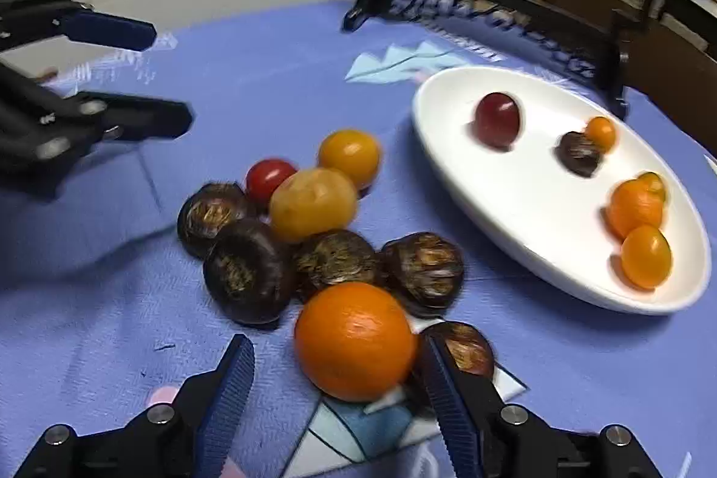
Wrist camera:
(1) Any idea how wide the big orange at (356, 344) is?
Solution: 41 millimeters
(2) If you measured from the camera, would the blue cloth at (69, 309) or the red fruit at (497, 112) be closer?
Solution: the blue cloth
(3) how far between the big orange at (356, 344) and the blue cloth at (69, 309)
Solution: 147 millimeters
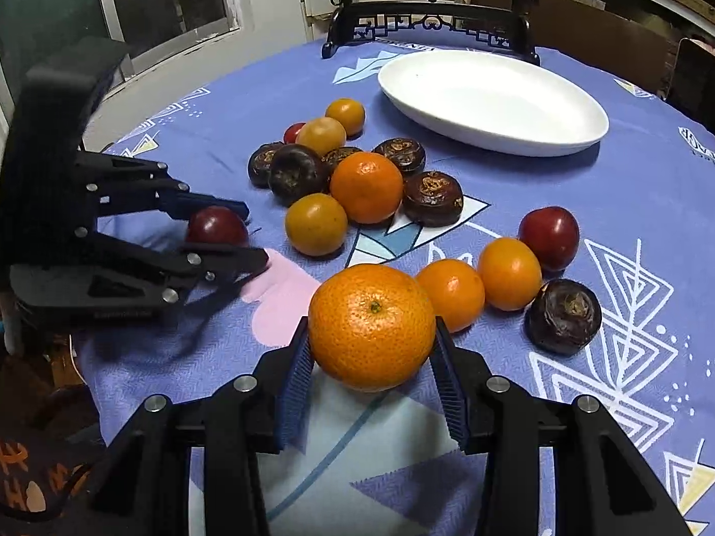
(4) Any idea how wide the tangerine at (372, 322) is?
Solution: 42 millimeters
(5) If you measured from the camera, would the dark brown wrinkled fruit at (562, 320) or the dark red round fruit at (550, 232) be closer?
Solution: the dark brown wrinkled fruit
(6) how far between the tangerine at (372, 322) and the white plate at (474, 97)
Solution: 320 millimeters
